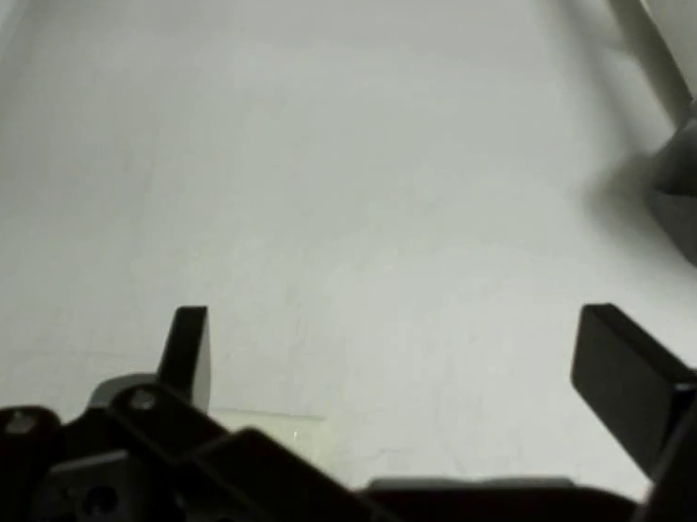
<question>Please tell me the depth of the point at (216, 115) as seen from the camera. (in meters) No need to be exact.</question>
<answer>The point at (216, 115) sits about 0.40 m away.</answer>
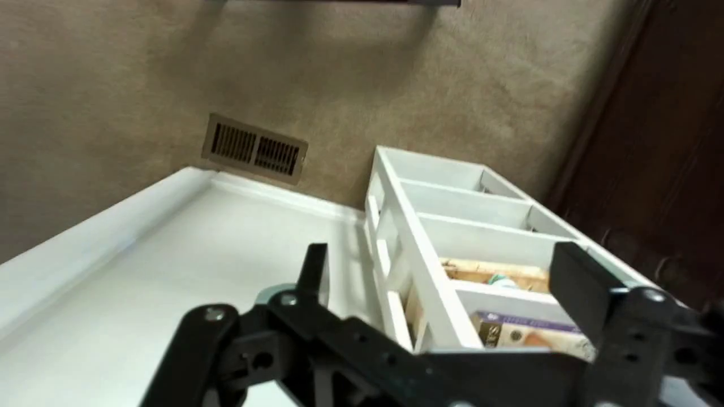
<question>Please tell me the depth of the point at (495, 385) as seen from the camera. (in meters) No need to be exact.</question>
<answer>The point at (495, 385) sits about 0.09 m away.</answer>
